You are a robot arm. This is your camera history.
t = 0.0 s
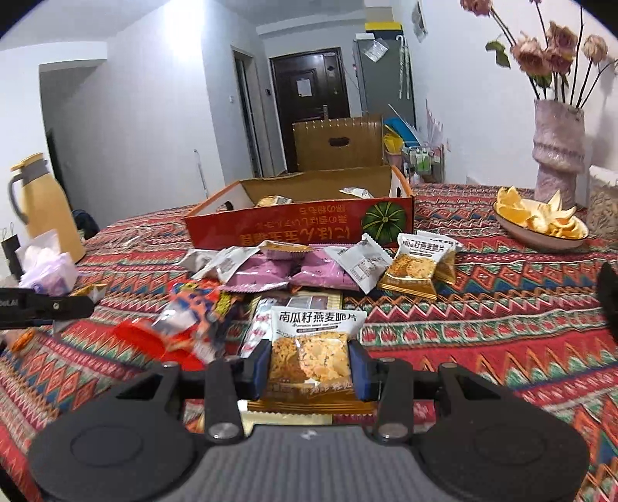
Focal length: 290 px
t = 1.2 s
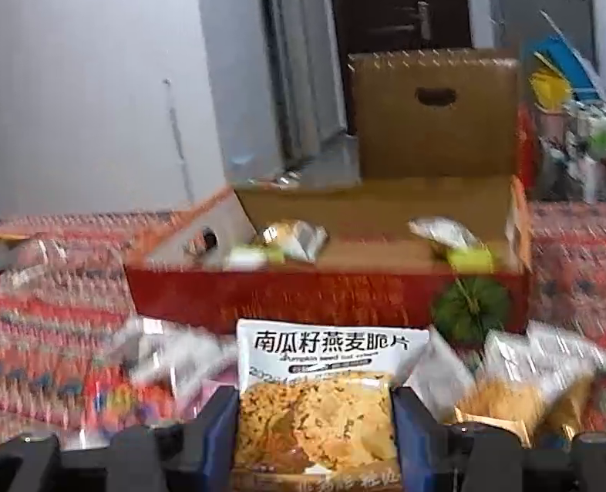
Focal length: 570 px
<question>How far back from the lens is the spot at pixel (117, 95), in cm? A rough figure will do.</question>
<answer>298</answer>
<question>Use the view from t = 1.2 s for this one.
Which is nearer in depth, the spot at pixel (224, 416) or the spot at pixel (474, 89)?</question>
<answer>spot at pixel (224, 416)</answer>
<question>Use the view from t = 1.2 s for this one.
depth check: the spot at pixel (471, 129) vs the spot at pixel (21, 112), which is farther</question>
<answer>spot at pixel (21, 112)</answer>
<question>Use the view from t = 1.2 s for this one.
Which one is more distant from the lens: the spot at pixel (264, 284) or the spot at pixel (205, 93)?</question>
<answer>spot at pixel (205, 93)</answer>
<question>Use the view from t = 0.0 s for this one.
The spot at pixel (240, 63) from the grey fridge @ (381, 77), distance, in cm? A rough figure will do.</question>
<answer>191</answer>
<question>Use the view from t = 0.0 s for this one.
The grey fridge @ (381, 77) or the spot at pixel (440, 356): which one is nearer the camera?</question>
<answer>spot at pixel (440, 356)</answer>
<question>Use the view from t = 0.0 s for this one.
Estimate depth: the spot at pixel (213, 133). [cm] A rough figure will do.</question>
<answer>240</answer>
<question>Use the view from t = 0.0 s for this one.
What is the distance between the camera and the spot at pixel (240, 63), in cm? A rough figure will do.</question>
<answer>290</answer>
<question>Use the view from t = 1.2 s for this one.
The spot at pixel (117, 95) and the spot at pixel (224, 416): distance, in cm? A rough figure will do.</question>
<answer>316</answer>
